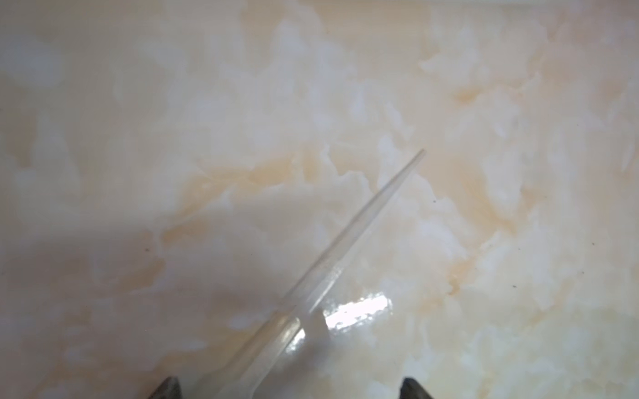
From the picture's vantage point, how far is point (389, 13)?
0.126 m

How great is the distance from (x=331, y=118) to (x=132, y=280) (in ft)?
0.274

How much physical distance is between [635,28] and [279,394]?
259 millimetres

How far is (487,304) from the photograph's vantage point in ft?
0.490

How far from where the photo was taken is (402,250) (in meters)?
0.129

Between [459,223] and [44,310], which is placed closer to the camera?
[44,310]

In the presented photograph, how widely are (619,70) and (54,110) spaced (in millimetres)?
264

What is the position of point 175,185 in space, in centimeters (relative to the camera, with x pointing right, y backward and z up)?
(-4.5, -9.2, 0.4)

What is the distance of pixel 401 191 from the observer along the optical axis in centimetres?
12.9

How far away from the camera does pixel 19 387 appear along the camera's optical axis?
7.3 centimetres

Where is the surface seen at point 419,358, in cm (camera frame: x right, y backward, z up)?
(4.2, -13.2, -6.4)

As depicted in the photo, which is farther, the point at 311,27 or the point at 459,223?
the point at 459,223

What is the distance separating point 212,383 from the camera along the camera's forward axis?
0.096 meters

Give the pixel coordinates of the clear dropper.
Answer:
[334, 255]

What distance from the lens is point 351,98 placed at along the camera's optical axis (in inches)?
4.69

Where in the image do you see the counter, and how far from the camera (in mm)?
(50, 137), 78 mm

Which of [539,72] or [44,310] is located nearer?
[44,310]

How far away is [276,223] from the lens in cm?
10.6

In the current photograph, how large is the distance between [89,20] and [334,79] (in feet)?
0.253
